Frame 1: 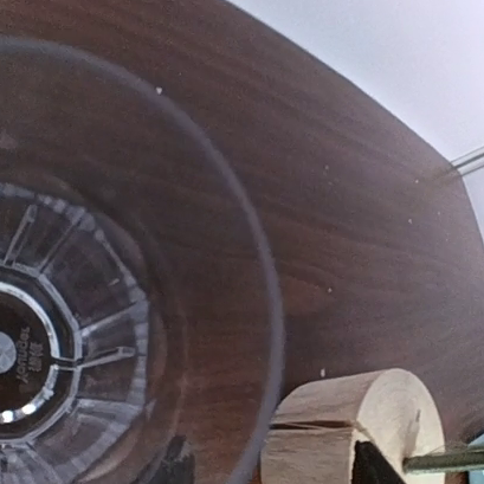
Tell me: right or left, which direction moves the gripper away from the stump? left
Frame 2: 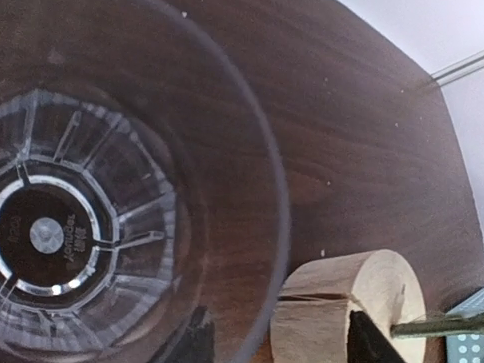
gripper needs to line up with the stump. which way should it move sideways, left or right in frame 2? right
